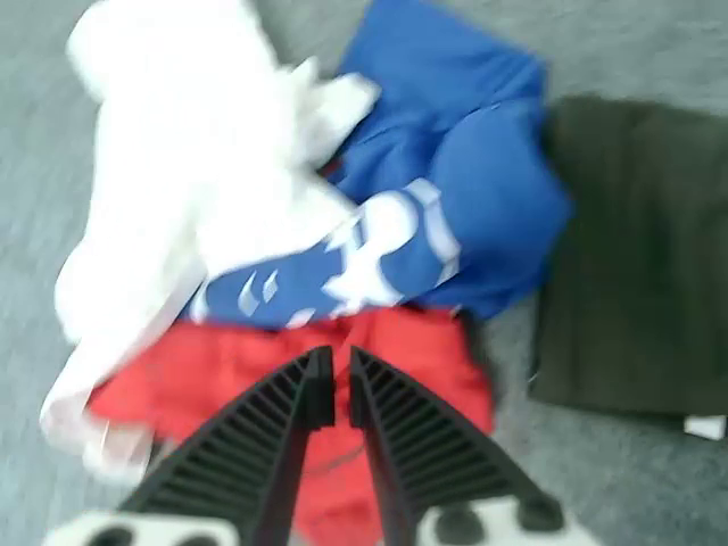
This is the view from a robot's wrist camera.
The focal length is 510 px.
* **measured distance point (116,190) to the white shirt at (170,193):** 3.1 cm
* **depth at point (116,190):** 24.6 cm
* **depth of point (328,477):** 24.9 cm
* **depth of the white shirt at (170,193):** 23.6 cm
